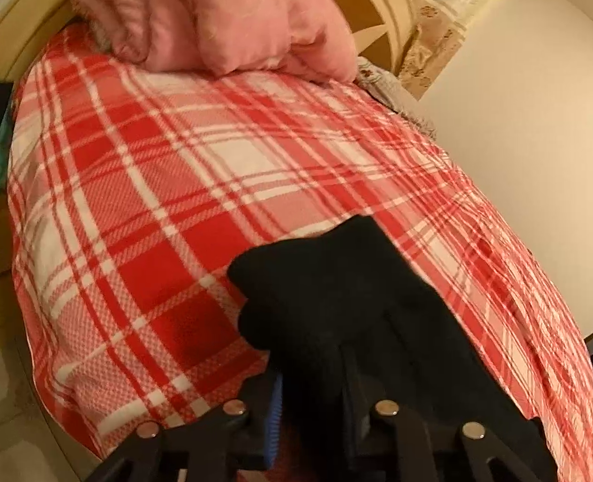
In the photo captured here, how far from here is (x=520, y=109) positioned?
138.4 centimetres

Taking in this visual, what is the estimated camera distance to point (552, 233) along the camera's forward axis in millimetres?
1530

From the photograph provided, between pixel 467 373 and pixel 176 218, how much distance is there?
0.664 feet

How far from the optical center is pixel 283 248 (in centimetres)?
14.2

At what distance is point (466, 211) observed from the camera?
20.62 inches

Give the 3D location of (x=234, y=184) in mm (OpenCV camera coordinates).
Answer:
(-43, -39, 194)

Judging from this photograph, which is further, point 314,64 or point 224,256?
point 314,64

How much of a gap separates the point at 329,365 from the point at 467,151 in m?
2.067

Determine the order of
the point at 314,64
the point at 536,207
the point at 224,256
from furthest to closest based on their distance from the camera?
the point at 536,207
the point at 314,64
the point at 224,256

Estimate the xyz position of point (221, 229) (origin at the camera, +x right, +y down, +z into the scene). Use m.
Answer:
(-0.044, -0.008, 0.166)

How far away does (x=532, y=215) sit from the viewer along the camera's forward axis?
1.579 metres

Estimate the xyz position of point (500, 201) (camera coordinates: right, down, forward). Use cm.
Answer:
(144.7, -33.4, 166.9)

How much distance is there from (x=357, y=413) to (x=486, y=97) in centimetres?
214.9

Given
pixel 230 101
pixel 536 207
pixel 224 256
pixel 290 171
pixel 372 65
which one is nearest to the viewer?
pixel 224 256

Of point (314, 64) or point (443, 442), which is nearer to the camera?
point (443, 442)

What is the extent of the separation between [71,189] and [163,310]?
0.112 meters

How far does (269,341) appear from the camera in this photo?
0.380 ft

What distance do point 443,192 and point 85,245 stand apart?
572 mm

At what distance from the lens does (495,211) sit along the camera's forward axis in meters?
1.015

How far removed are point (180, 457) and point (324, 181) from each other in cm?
23.1

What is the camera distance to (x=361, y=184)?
11.37 inches

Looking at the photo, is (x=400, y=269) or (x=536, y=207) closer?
(x=400, y=269)

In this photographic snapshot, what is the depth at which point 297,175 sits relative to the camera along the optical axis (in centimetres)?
23.6
